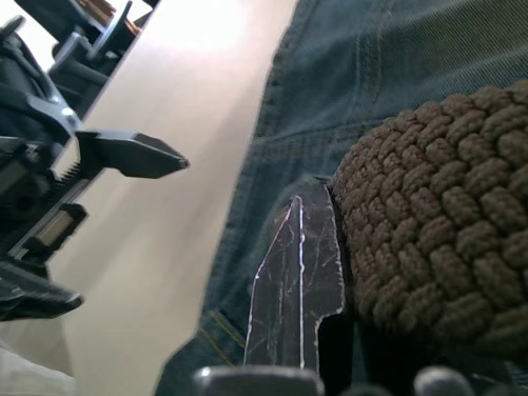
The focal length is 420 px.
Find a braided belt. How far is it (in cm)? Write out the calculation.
Pixel: (502, 218)
Opposite edges: (490, 87), (490, 355)
Size in the image = 355 − 87 = 268 px
Physical size ≈ 4.0 cm
Distance from the camera = focal length × physical size / size in the image = 420 × 4.0 / 268 = 6.3 cm
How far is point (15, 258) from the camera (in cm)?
19.2
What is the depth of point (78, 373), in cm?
25.7
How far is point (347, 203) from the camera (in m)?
0.078
